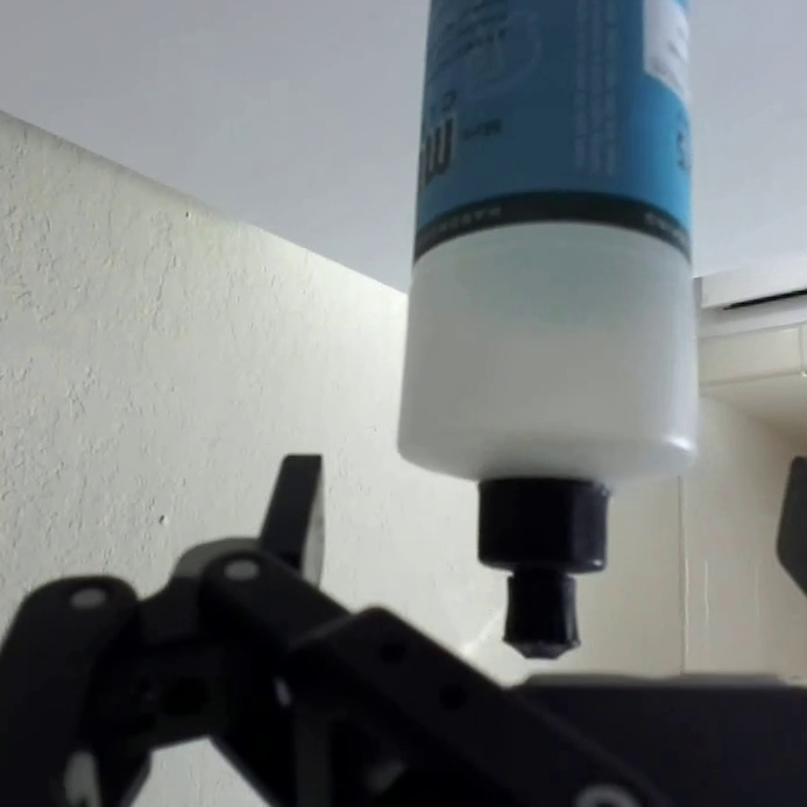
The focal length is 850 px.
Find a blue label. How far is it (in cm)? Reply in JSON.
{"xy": [556, 96], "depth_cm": 17.3}
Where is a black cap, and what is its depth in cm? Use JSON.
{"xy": [543, 529], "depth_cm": 16.8}
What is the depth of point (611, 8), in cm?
17.8
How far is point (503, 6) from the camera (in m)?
0.182
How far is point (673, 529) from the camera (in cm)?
104.1
